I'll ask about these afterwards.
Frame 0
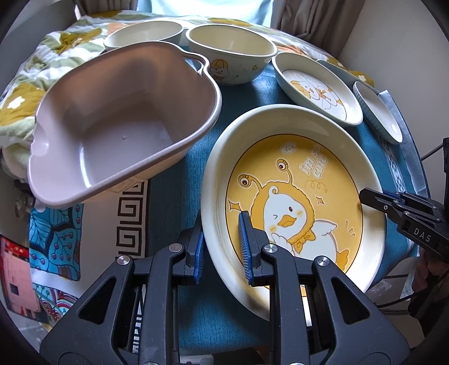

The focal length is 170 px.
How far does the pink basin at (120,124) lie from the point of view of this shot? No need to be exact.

5 inches

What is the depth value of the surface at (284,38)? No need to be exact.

27 inches

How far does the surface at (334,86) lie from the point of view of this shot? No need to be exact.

9 inches

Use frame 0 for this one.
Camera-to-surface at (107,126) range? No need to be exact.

5 inches

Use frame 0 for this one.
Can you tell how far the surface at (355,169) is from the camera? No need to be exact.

6 inches

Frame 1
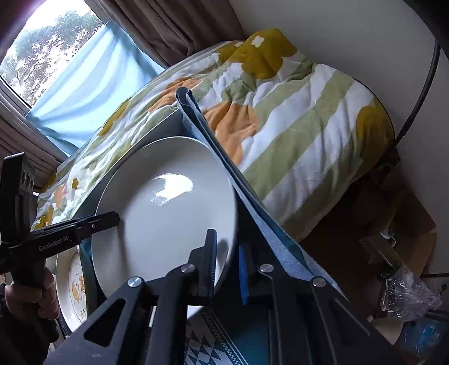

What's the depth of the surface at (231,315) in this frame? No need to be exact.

4 inches

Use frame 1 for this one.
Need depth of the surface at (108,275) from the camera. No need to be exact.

5 inches

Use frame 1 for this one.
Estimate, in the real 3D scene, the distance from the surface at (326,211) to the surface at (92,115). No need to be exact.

53 inches

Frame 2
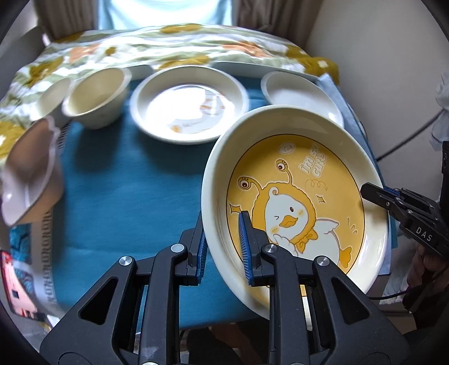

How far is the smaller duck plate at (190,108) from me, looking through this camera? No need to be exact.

9 inches

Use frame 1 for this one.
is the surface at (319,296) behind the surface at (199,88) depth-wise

No

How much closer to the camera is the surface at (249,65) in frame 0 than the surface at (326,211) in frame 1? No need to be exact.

8 inches

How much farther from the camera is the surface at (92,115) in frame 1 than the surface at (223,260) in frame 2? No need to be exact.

30 inches

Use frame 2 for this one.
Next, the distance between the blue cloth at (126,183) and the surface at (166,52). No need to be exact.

27 inches

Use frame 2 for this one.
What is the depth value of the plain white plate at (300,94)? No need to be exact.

12 inches

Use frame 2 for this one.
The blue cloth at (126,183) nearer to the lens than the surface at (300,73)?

Yes

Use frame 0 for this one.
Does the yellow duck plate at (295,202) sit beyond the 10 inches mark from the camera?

No

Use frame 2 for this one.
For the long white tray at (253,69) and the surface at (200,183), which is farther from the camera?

The long white tray at (253,69)

